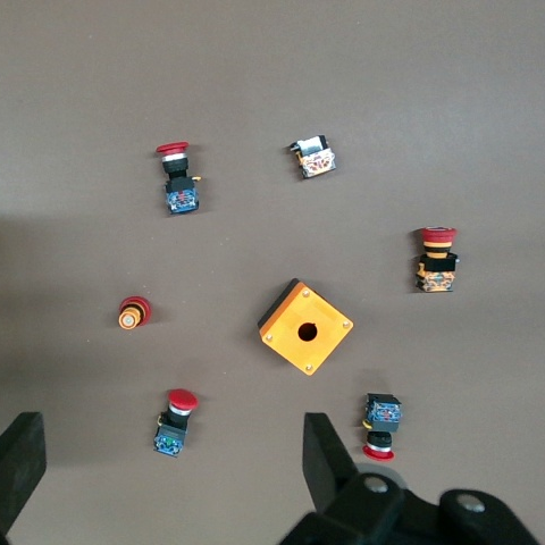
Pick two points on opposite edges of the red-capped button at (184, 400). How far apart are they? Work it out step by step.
Actual size ~ 3.8 cm
Edges: (168, 400), (198, 400)
Apparent size = 198 - 168 = 30 px
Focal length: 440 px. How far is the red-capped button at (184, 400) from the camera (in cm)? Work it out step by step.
Distance from the camera = focal length * actual size / apparent size = 440 * 3.8 / 30 = 55.7 cm
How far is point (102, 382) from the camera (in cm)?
56.8
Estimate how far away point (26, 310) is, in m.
0.553
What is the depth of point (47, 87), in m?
0.507
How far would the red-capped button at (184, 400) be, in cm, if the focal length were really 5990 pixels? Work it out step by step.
Distance from the camera = focal length * actual size / apparent size = 5990 * 3.8 / 30 = 758.7 cm
